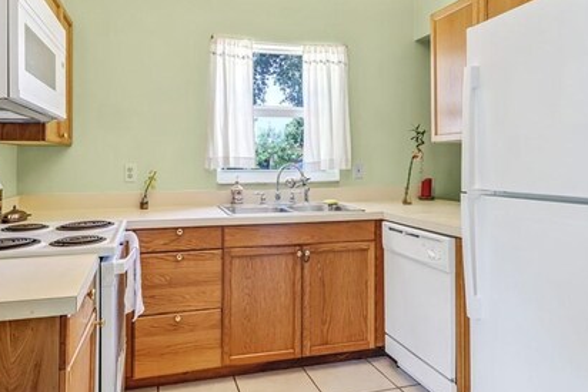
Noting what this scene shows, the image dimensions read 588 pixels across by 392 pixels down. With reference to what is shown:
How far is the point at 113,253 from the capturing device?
57.9 inches

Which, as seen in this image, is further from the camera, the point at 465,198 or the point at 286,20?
the point at 286,20

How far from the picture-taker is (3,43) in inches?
51.1

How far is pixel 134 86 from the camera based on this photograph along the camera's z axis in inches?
104

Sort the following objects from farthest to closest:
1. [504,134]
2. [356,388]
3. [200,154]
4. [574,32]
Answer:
[200,154]
[356,388]
[504,134]
[574,32]

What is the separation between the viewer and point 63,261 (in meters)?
1.32

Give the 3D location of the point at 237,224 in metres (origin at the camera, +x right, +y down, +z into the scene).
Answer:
(-0.29, 0.14, 2.27)

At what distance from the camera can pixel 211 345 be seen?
7.47 feet

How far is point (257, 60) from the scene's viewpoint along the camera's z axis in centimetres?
297

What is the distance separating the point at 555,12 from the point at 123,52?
2.27 m

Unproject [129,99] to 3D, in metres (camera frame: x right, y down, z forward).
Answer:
(-1.00, -0.59, 2.65)

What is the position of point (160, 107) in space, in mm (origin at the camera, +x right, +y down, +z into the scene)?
(-829, -548, 2712)

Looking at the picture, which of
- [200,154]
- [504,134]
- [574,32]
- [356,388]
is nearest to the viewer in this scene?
[574,32]

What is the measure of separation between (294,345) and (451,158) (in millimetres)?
1729

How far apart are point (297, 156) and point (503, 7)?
1469 mm

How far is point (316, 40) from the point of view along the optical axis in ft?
9.83

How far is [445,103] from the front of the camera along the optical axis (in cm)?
256

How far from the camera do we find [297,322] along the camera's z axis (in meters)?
2.40

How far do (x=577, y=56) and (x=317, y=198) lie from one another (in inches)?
79.0

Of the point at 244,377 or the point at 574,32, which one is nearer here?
the point at 574,32

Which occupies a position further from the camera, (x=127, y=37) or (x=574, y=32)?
(x=127, y=37)

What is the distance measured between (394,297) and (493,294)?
1.06 m

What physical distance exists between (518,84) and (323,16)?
1.99 m
